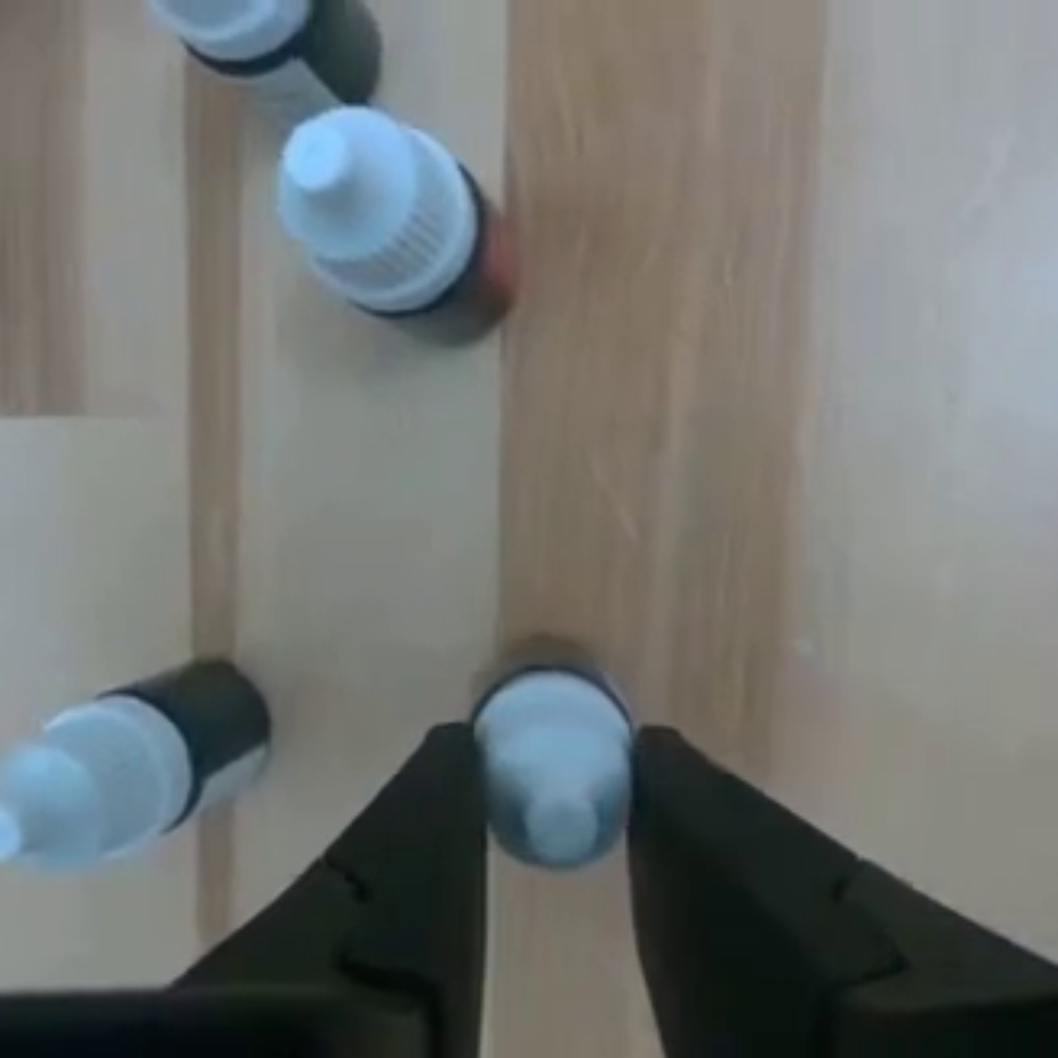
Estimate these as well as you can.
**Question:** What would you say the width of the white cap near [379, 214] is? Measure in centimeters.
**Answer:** 1.7

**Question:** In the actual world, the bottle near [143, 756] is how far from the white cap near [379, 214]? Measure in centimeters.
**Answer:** 6.3

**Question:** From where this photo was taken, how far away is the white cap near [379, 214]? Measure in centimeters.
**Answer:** 9.5

